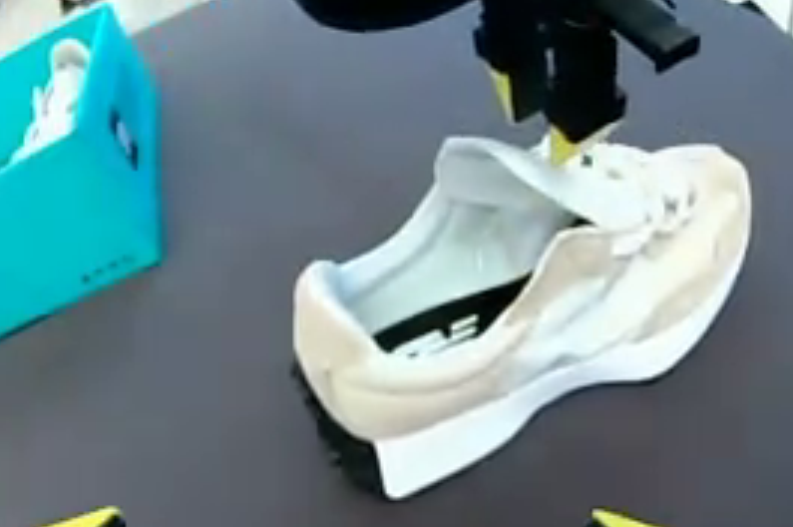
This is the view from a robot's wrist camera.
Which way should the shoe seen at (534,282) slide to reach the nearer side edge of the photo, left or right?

right

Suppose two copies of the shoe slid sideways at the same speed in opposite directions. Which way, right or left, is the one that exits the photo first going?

right

